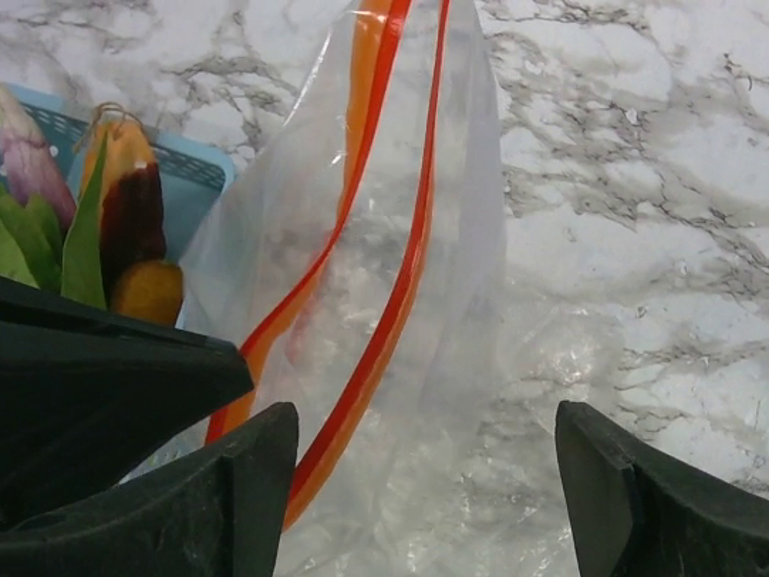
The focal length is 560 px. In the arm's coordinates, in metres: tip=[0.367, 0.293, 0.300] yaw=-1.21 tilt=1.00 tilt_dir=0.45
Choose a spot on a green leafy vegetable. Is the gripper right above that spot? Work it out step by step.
Green leafy vegetable: at (81, 277)
Where the gripper would land: (490, 408)
Gap right in the picture ≈ -0.248 m
Gap up in the picture ≈ 0.085 m
Picture right, in the arm's axes = (cos(yaw), sin(yaw)) = (cos(-1.21), sin(-1.21)) = (0.353, -0.936)
Picture up, in the arm's axes = (-sin(yaw), cos(yaw)) = (0.936, 0.353)
Move = gap right * picture right + gap up * picture up = -0.248 * (0.353, -0.936) + 0.085 * (0.936, 0.353) = (-0.008, 0.262) m
New position = tip + move = (0.367, 0.293) + (-0.008, 0.262) = (0.359, 0.555) m
Length of the move = sqrt((-0.008)^2 + 0.262^2) = 0.262 m
Lined up (within 0.02 m)? 0.262 >= 0.02, so no
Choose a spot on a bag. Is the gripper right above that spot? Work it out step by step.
Bag: at (361, 320)
Where the gripper would land: (490, 408)
Gap right in the picture ≈ -0.099 m
Gap up in the picture ≈ 0.071 m
Picture right, in the arm's axes = (cos(yaw), sin(yaw)) = (cos(-1.21), sin(-1.21)) = (0.353, -0.936)
Picture up, in the arm's axes = (-sin(yaw), cos(yaw)) = (0.936, 0.353)
Move = gap right * picture right + gap up * picture up = -0.099 * (0.353, -0.936) + 0.071 * (0.936, 0.353) = (0.032, 0.118) m
New position = tip + move = (0.367, 0.293) + (0.032, 0.118) = (0.399, 0.411) m
Length of the move = sqrt(0.032^2 + 0.118^2) = 0.122 m
Lined up (within 0.02 m)? 0.122 >= 0.02, so no
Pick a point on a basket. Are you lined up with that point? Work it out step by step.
Basket: at (198, 171)
Where the gripper would land: (490, 408)
Gap right in the picture ≈ -0.210 m
Gap up in the picture ≈ 0.178 m
Picture right, in the arm's axes = (cos(yaw), sin(yaw)) = (cos(-1.21), sin(-1.21)) = (0.353, -0.936)
Picture up, in the arm's axes = (-sin(yaw), cos(yaw)) = (0.936, 0.353)
Move = gap right * picture right + gap up * picture up = -0.210 * (0.353, -0.936) + 0.178 * (0.936, 0.353) = (0.092, 0.259) m
New position = tip + move = (0.367, 0.293) + (0.092, 0.259) = (0.459, 0.552) m
Length of the move = sqrt(0.092^2 + 0.259^2) = 0.275 m
Lined up (within 0.02 m)? 0.275 >= 0.02, so no
